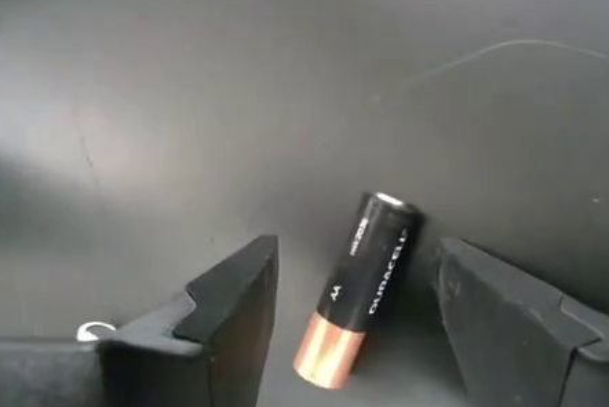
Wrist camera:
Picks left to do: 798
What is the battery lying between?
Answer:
It is lying between my two black gripper fingers.
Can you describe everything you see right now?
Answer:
A black and copper-coloured Duracell AA battery is lying on a smooth dark grey surface, between my two black gripper fingers. A small, whitish curved thing is partly visible by the finger on the left. The rest of the surface is mostly bare, with a few faint marks.
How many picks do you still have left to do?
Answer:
798 picks.
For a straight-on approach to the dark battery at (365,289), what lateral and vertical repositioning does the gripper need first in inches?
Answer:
Before approaching the dark battery at (365,289), the arm must first move 0.1 in right and 0.3 in down.
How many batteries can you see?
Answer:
I can see one battery.
